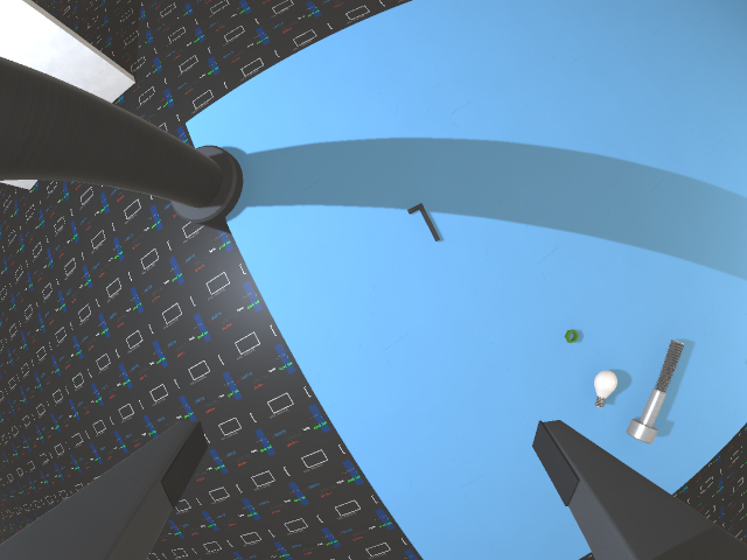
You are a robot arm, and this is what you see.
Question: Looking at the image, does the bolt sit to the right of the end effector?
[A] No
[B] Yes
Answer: B

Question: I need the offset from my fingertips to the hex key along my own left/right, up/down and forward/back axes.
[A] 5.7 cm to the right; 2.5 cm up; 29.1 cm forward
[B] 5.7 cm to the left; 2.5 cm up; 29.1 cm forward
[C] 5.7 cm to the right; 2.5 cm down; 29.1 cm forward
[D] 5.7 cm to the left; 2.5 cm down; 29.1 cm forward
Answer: A

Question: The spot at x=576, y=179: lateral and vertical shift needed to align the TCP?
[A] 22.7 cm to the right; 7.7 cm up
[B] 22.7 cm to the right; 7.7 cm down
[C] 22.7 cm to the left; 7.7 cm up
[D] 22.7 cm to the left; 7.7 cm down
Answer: A

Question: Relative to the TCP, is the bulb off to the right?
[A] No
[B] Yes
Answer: B

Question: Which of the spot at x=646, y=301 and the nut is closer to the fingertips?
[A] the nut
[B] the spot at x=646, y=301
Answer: A

